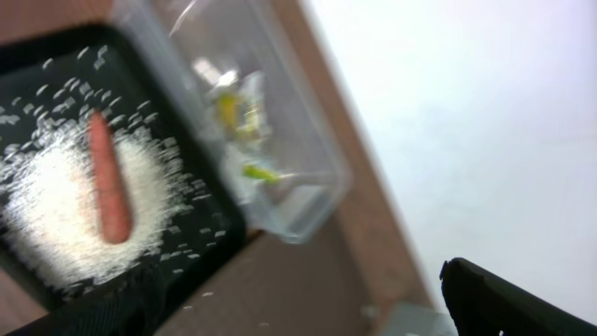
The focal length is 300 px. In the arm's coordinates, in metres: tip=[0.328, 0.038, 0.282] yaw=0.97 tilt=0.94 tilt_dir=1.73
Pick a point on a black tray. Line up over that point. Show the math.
Black tray: pixel (123, 76)
Spot straight below the gripper: (95, 228)
Gap right in the picture ≈ 0.011 m
Gap up in the picture ≈ 0.160 m
Picture right, in the arm's axes = (cos(yaw), sin(yaw)) = (cos(0.97), sin(0.97)) = (0.565, 0.825)
Picture up, in the arm's axes = (-sin(yaw), cos(yaw)) = (-0.825, 0.565)
Move = gap right * picture right + gap up * picture up = 0.011 * (0.565, 0.825) + 0.160 * (-0.825, 0.565) = (-0.126, 0.099) m
New position = tip + move = (0.328, 0.038) + (-0.126, 0.099) = (0.202, 0.137) m
Distance to move = sqrt((-0.126)^2 + 0.099^2) = 0.160 m
Lined up to begin with (within 0.02 m)? 0.160 >= 0.02, so no
